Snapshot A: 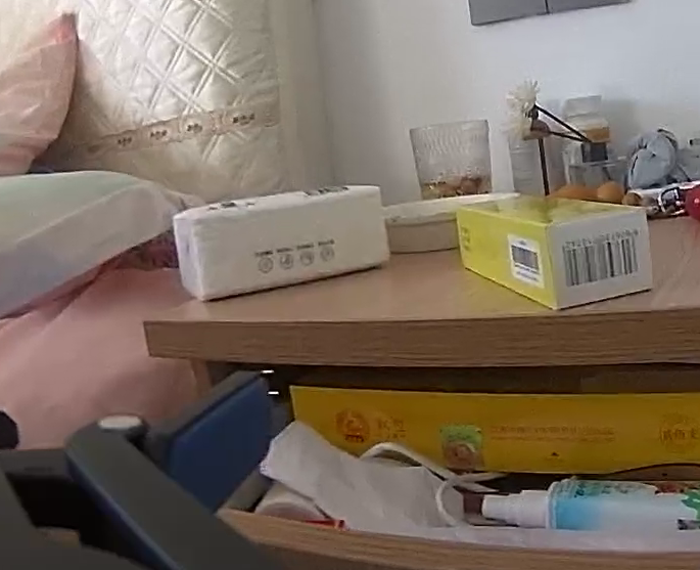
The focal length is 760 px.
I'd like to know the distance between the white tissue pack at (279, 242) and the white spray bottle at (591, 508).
Around 257 millimetres, point to point.
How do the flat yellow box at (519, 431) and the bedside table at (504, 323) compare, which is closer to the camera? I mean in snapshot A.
Closer: the bedside table
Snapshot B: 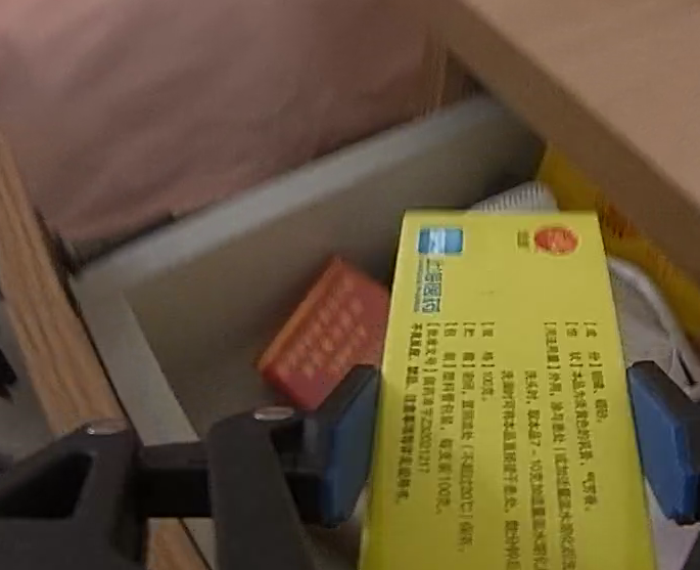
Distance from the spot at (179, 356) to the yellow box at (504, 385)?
~180 millimetres
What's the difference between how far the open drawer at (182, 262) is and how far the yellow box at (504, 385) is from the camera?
Close to 126 millimetres.
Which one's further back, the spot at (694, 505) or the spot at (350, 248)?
The spot at (350, 248), it's more distant.
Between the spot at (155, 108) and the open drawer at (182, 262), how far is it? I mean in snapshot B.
They're about 122 millimetres apart.
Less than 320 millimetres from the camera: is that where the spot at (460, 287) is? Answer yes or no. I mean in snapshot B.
yes
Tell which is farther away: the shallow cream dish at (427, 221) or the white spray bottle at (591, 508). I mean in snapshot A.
I think the shallow cream dish.
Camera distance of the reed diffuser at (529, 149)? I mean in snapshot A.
Maybe 724 millimetres.
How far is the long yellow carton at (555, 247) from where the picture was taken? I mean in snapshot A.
325 millimetres from the camera.
